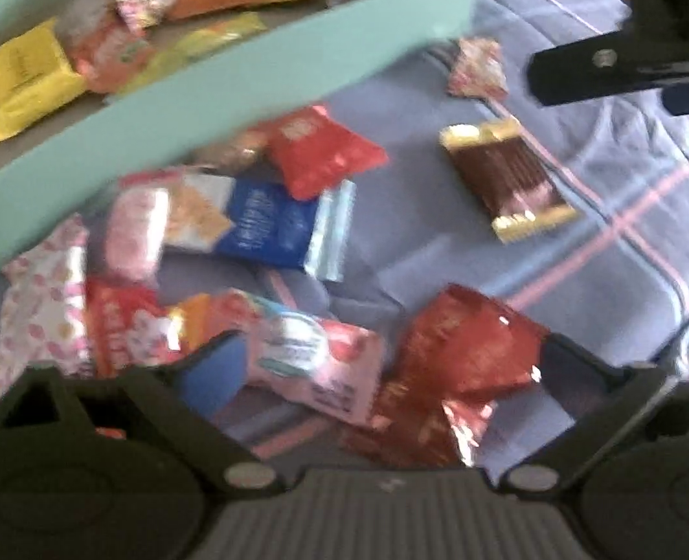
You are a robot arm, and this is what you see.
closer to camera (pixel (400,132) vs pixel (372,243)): Pixel (372,243).
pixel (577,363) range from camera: 11 cm.
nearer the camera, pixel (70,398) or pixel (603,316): Pixel (70,398).
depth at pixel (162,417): 8 cm.
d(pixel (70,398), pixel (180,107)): 17 cm.
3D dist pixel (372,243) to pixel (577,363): 13 cm.
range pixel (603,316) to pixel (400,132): 15 cm.
